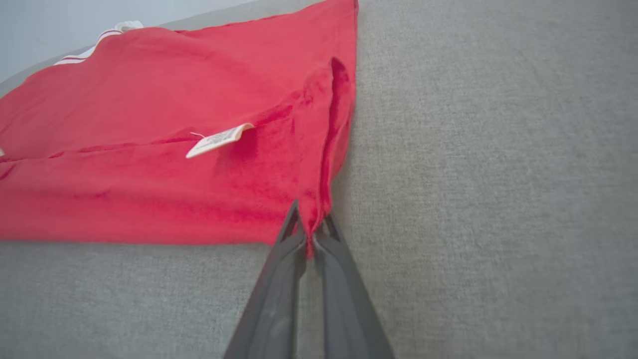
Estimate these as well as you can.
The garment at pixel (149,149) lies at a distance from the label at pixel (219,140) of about 2.7 inches.
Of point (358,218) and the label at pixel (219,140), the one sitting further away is the label at pixel (219,140).
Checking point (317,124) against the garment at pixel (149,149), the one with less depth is point (317,124).
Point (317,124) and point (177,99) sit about 5.3 inches from each other.
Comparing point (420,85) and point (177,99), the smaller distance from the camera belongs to point (420,85).
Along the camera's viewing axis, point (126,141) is 7.2 inches out.
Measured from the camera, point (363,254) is 4.6 inches away.
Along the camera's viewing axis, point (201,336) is 4.6 inches out.
